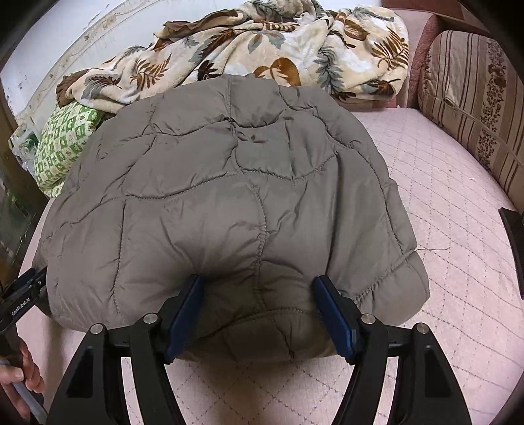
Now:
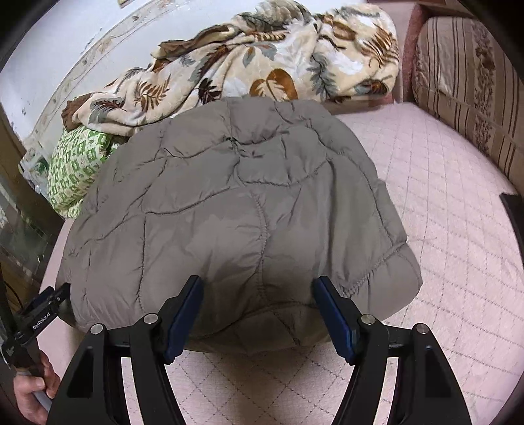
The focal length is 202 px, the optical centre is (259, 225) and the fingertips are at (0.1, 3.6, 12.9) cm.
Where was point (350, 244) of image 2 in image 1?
[356, 248]
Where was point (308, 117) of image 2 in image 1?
[314, 104]
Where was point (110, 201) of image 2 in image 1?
[90, 179]
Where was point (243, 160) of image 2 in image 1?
[242, 144]
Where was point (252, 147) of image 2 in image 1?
[252, 131]
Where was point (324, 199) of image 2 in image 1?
[330, 198]
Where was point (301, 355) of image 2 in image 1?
[292, 364]
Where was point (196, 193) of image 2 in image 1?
[186, 177]
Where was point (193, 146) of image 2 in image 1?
[185, 123]
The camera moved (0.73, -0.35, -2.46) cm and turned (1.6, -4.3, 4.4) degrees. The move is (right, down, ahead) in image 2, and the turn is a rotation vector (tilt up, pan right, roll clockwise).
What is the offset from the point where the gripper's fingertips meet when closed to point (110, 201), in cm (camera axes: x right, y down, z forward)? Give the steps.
Same point in image 1: (90, 179)
Lens distortion: too large to triangulate
Estimated depth ≈ 20.4 cm
Right of the camera ≈ -18.8 cm
Down from the camera ≈ -3.1 cm
Offset = (right, down, depth) − fingertips = (-18.8, -3.1, 20.4) − (0.1, 3.6, 12.9) = (-18.9, -6.7, 7.5) cm
Would the fingertips close on that exact spot? no
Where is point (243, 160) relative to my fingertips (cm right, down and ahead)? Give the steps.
Same point in image 1: (242, 144)
Lens distortion: too large to triangulate
Estimated depth ≈ 19.3 cm
Right of the camera ≈ -1.6 cm
Down from the camera ≈ -6.5 cm
Offset = (right, down, depth) − fingertips = (-1.6, -6.5, 19.3) − (0.1, 3.6, 12.9) = (-1.7, -10.1, 6.4) cm
Would the fingertips close on that exact spot? no
